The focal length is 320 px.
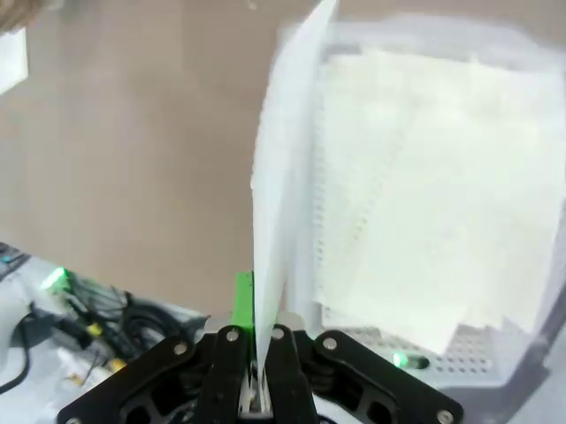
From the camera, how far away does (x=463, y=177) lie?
204 mm

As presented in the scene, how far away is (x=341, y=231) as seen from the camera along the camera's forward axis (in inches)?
10.21

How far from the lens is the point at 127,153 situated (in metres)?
0.328

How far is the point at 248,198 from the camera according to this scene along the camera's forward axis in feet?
1.006

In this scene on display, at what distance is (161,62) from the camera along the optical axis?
272 millimetres

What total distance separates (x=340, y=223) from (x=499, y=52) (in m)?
0.182

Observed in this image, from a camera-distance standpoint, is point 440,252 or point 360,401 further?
point 440,252

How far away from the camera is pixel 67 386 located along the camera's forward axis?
2.844 ft

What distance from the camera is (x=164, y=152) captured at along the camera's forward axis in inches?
12.35

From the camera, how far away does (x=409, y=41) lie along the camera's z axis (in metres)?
0.192

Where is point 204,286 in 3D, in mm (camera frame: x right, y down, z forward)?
(-96, 82, 378)

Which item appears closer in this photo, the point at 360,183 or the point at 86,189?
the point at 360,183

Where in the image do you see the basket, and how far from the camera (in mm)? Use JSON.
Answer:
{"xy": [442, 358], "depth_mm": 265}

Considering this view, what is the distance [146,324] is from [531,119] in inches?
30.84

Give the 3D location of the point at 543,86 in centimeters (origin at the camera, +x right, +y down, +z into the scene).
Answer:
(18.1, -9.3, 15.6)

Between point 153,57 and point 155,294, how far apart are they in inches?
12.06

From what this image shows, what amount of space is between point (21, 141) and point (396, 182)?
0.542 m

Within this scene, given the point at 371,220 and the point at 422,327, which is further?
the point at 422,327
